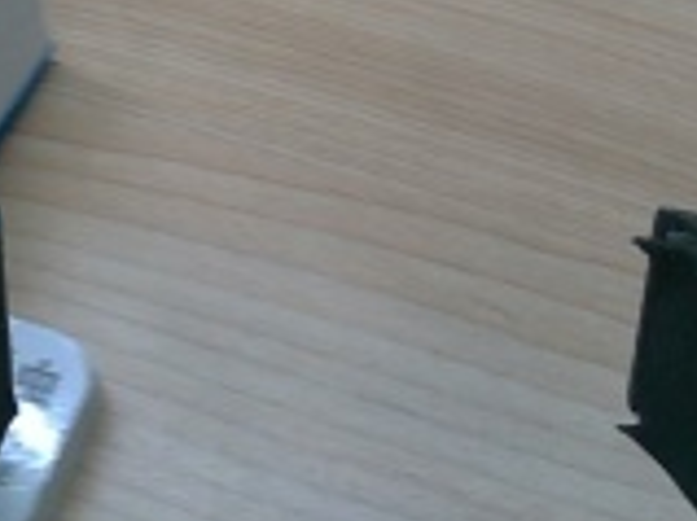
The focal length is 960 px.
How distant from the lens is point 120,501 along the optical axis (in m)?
0.152

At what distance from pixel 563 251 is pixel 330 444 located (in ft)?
0.180

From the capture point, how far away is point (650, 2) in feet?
0.677

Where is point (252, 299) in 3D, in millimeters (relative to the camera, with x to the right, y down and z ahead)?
(-18, 7, 170)

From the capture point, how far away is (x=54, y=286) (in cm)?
17.0

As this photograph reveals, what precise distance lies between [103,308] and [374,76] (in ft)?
0.239

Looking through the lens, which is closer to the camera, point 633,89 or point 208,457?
point 208,457

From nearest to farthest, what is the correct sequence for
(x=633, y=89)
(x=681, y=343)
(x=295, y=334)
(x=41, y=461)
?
(x=681, y=343), (x=41, y=461), (x=295, y=334), (x=633, y=89)

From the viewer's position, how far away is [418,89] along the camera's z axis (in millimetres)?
193

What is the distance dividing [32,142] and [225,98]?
0.040 meters

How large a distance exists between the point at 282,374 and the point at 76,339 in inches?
1.45

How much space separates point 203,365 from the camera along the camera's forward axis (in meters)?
0.163

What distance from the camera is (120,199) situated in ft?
0.587

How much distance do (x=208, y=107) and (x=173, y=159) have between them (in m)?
0.014

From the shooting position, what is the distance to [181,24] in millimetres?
201

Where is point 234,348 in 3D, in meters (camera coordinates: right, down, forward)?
(-0.020, 0.015, 0.165)

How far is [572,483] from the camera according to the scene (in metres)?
0.156

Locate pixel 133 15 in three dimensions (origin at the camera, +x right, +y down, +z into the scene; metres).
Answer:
(-0.047, -0.054, 0.202)

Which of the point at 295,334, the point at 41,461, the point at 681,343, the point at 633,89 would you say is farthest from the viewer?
the point at 633,89

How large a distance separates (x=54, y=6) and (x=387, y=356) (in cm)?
10.9

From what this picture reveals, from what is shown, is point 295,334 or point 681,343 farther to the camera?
point 295,334

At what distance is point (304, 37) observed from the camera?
200 mm

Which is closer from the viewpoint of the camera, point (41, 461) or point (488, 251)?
point (41, 461)
